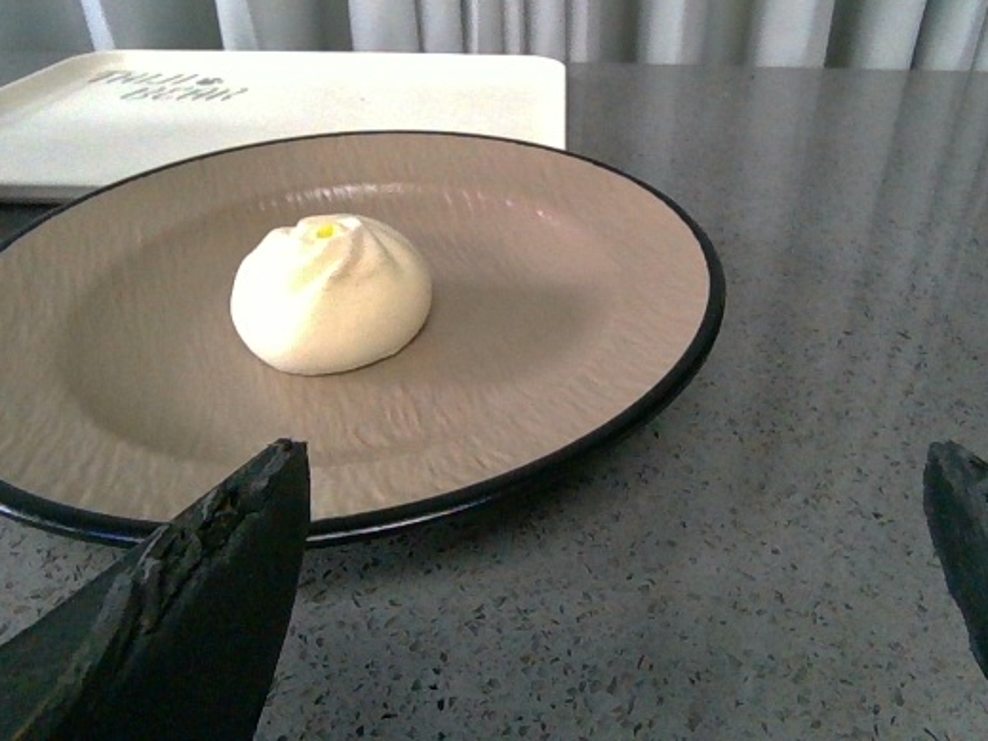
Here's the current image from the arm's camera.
> I need to know whether the plate at pixel [101, 393] is less than 75mm from the hand's fingertips.
nope
